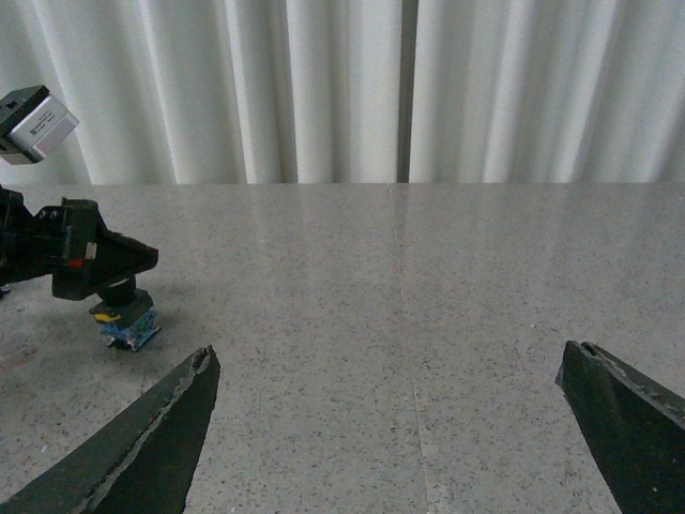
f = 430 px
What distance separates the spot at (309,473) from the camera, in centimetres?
24.9 centimetres

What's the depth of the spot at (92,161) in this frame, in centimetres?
68.3 centimetres

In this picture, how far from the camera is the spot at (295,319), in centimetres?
37.7 centimetres

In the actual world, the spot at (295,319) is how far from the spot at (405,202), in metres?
0.298 metres

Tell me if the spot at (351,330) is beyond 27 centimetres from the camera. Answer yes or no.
Yes

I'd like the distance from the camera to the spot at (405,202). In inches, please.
24.0 inches

